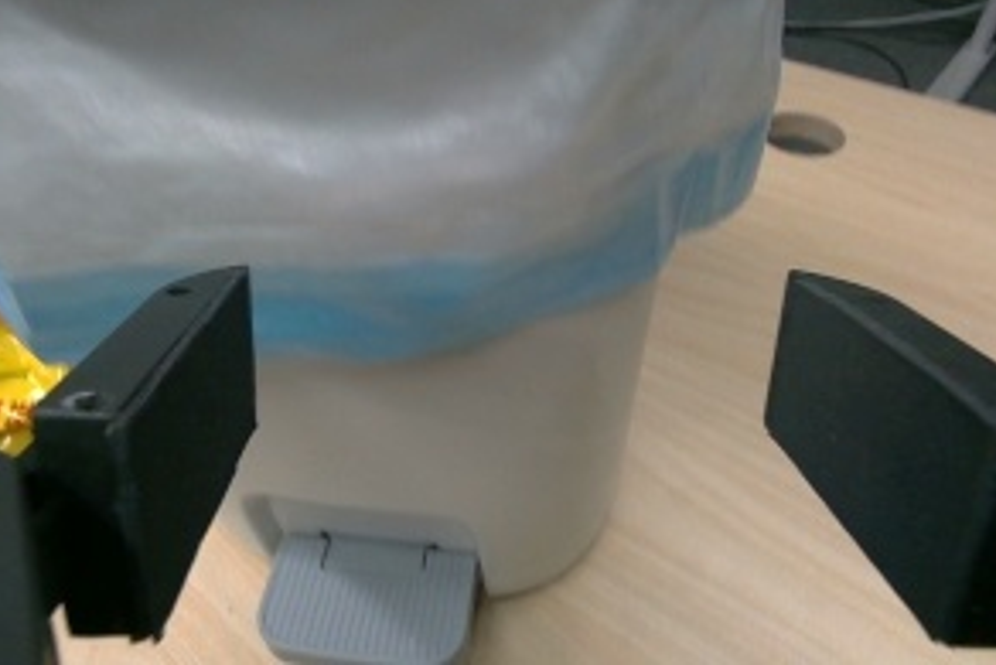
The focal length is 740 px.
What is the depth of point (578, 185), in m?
0.115
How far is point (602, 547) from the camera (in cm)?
27.2
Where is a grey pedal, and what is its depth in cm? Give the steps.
Location: (366, 605)
Endpoints: (265, 594), (472, 608)
Size in pixels = √((472 - 265)² + (608 - 594)²) = 207 px
Real size ≈ 6.7 cm
Distance = focal length · real size / size in pixels = 740 · 6.7 / 207 = 24.0 cm
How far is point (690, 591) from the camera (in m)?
0.257
